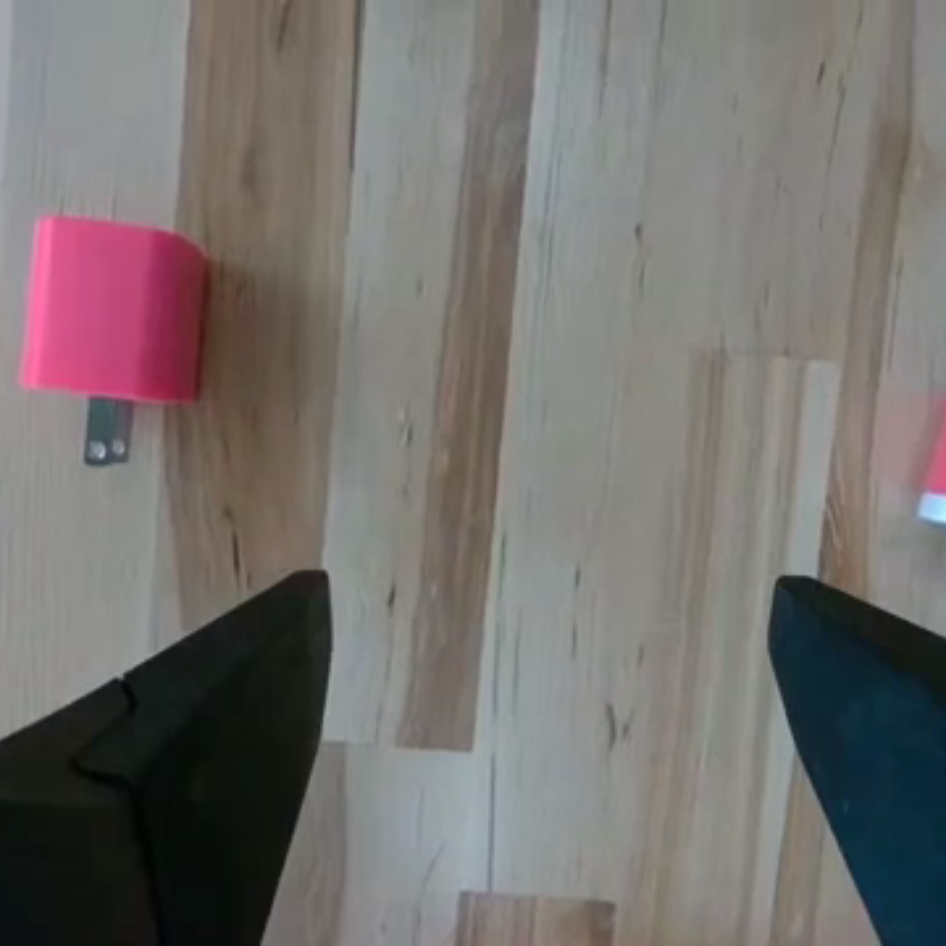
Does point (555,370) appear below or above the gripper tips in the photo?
above

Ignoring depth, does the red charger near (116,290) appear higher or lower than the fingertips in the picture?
higher

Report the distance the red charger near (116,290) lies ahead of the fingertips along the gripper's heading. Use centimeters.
9.2

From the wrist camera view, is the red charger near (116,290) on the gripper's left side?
yep

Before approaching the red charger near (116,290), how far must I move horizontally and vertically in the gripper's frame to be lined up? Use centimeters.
8.9 to the left, 3.1 up

